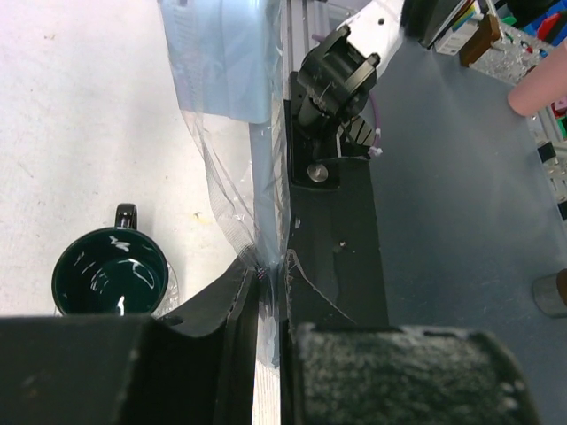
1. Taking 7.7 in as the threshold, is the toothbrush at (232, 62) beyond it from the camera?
nope
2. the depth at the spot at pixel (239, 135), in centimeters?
approx. 9.5 cm
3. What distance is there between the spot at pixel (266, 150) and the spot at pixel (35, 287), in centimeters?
approx. 35.6 cm
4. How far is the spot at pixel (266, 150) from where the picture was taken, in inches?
approx. 3.8 in
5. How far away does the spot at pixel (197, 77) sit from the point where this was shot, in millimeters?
approx. 86 mm
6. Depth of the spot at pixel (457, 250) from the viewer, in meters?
approx. 0.511 m
